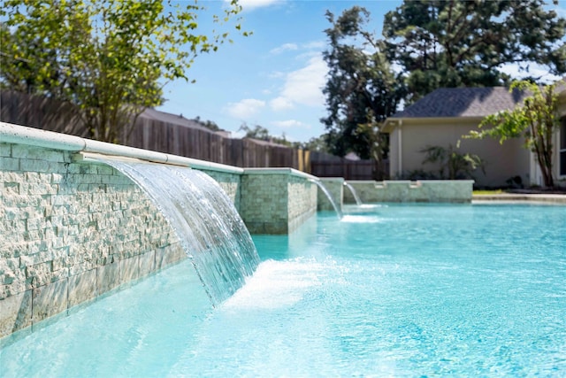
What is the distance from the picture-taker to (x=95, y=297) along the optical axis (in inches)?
138

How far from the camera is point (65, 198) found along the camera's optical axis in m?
3.09

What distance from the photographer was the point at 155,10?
8.66 metres

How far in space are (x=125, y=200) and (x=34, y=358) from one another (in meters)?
1.60

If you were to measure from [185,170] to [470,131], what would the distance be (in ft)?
56.6

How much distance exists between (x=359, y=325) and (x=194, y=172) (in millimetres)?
2729

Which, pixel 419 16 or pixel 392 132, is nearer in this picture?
pixel 392 132

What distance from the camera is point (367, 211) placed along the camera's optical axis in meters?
12.7

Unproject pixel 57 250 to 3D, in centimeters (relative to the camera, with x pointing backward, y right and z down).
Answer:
(-304, -131, 36)

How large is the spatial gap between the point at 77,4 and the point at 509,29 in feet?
80.2

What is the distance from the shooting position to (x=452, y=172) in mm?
19484

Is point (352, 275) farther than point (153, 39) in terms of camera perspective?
No

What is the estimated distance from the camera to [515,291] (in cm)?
390

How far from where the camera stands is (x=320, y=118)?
31125 millimetres

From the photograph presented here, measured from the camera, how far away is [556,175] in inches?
656

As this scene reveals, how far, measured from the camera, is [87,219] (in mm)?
3381

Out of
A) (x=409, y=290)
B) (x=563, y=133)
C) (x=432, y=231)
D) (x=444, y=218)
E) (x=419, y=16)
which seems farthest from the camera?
(x=419, y=16)

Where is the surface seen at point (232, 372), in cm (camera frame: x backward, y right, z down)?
(-239, -23, 84)

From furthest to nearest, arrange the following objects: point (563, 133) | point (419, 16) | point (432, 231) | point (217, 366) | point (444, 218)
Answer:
1. point (419, 16)
2. point (563, 133)
3. point (444, 218)
4. point (432, 231)
5. point (217, 366)

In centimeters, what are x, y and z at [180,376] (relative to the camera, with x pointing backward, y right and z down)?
(-234, -46, 84)

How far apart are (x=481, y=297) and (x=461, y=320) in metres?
0.63

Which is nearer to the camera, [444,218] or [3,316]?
[3,316]

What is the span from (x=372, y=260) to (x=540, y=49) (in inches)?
1050
